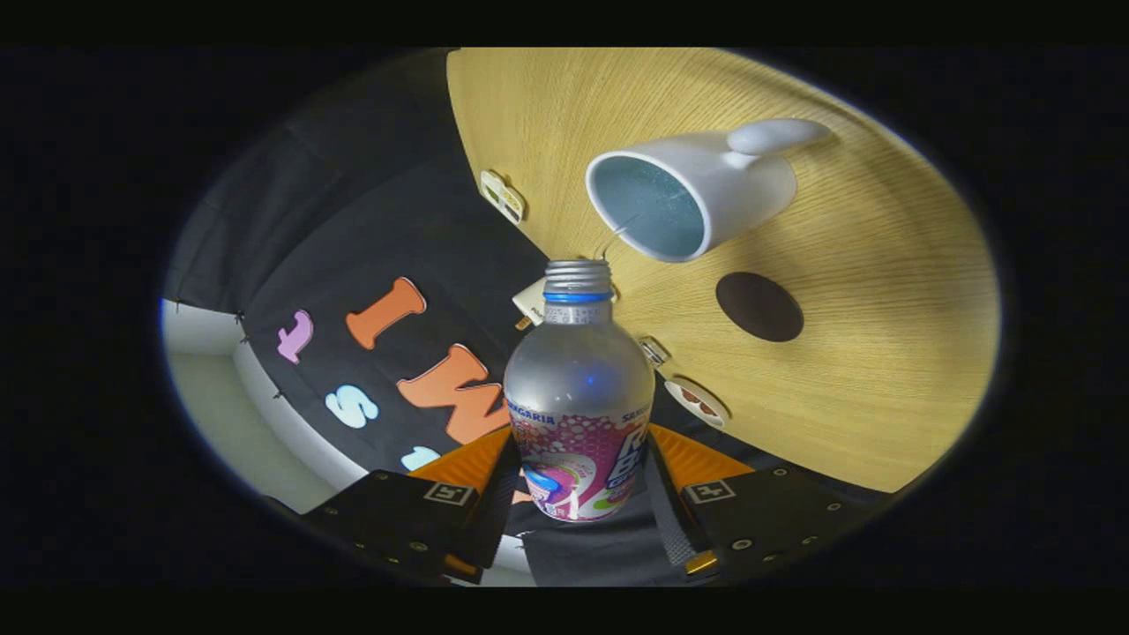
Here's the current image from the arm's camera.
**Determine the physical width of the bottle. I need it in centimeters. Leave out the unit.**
5.7

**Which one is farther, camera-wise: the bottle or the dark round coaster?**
dark round coaster

